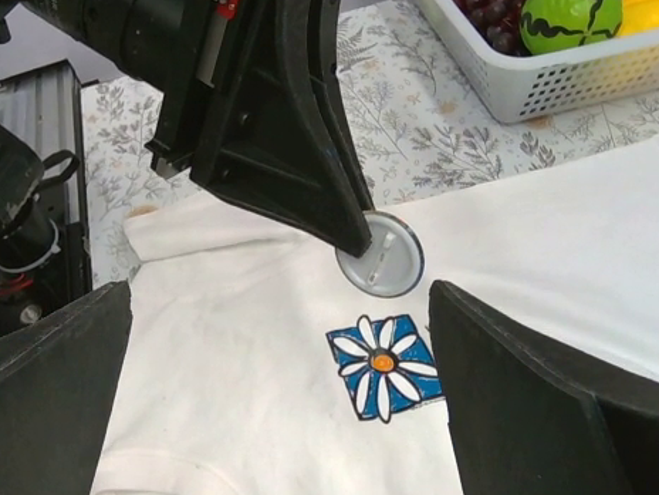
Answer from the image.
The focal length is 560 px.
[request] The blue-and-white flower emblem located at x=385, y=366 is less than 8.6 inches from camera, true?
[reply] No
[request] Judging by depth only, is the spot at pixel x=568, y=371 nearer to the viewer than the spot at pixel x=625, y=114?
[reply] Yes
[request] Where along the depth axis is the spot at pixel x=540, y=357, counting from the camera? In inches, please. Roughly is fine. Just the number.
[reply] 4
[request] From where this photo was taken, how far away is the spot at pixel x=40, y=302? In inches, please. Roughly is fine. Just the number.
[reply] 19
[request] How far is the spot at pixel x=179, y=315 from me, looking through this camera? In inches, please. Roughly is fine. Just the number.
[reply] 18
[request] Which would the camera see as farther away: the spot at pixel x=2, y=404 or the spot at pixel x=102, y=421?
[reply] spot at pixel x=102, y=421
